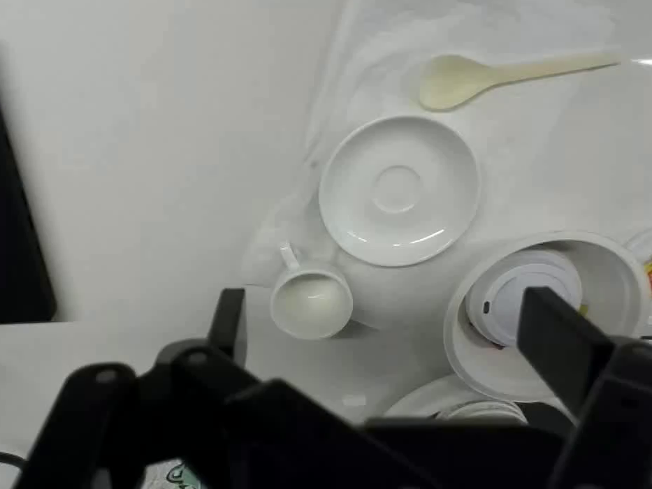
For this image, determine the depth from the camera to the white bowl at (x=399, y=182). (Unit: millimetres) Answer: 391 millimetres
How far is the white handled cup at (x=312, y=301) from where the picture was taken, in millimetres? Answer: 425 millimetres
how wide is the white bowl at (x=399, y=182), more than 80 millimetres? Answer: yes
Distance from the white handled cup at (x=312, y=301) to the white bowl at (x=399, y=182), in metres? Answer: 0.12 metres
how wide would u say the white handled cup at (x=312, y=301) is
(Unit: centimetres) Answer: 6 centimetres
